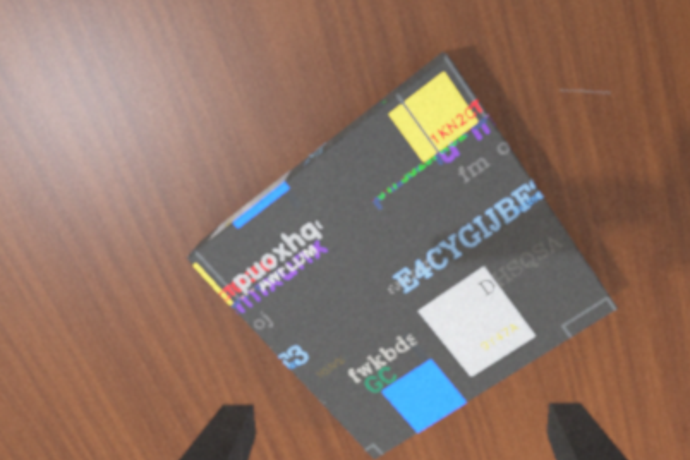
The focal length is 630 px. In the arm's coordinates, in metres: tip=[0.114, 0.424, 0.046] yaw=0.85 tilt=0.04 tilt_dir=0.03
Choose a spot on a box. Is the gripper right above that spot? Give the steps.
Box: pixel (405, 263)
Going straight down, the gripper lands at: (392, 266)
Gap right in the image ~ 0.005 m
Gap up in the image ~ 0.000 m
Image right, in the arm's axes = (cos(yaw), sin(yaw)) = (cos(0.85), sin(0.85)) = (0.660, 0.751)
Image up, in the arm's axes = (-sin(yaw), cos(yaw)) = (-0.751, 0.660)
Move = gap right * image right + gap up * image up = 0.005 * (0.660, 0.751) + 0.000 * (-0.751, 0.660) = (0.003, 0.004) m
Target = tip + move = (0.114, 0.424) + (0.003, 0.004) = (0.117, 0.428) m
Distance to move = sqrt(0.003**2 + 0.004**2) = 0.005 m
Lined up (within 0.02 m)? 0.005 < 0.02, so yes
